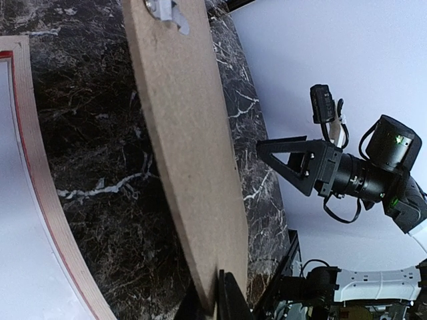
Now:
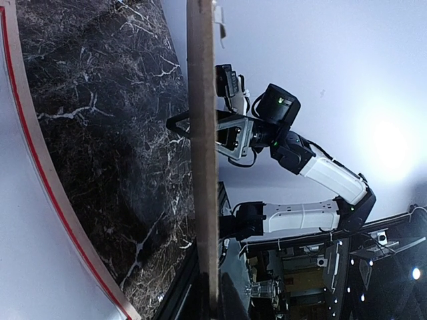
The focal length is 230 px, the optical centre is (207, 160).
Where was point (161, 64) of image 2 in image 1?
[238, 101]
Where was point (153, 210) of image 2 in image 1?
hidden
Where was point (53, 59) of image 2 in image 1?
[89, 112]
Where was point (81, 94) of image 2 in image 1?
[131, 157]
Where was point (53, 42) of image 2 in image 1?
[91, 88]
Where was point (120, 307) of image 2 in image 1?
out of view
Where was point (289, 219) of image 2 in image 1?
[364, 290]
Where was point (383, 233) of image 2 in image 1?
out of view
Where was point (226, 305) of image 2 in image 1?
on the gripper
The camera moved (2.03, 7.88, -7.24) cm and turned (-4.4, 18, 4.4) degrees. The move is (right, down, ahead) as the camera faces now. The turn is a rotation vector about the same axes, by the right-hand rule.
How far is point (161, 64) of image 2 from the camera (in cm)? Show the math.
In image 1: (238, 101)
Lens distortion: too large to triangulate
Depth by eye ≈ 51.6 cm
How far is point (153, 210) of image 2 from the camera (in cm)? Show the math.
In image 1: hidden, so can't triangulate
Depth by eye ≈ 38.6 cm
